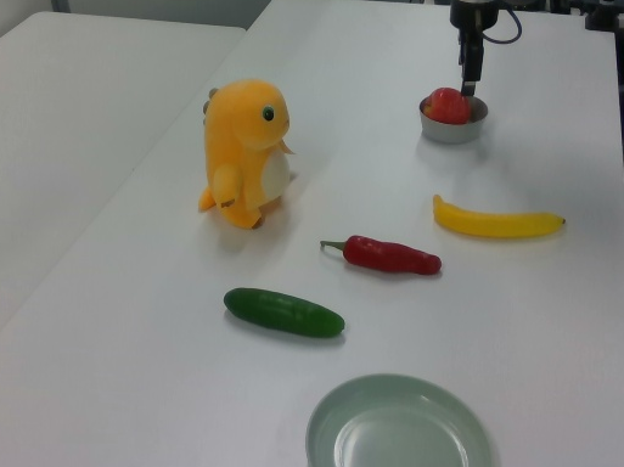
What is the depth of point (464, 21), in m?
1.18
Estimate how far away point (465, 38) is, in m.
1.22
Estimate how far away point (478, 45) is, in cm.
119.5
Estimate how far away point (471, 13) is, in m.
1.16
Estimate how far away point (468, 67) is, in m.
1.19
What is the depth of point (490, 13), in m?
1.17
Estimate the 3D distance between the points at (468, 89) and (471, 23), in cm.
11.5
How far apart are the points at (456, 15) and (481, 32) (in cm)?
4.7
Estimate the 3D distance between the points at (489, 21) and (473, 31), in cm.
2.7
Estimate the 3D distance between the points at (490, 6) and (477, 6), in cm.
2.8
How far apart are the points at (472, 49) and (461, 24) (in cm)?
4.4
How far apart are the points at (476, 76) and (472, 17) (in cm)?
9.5
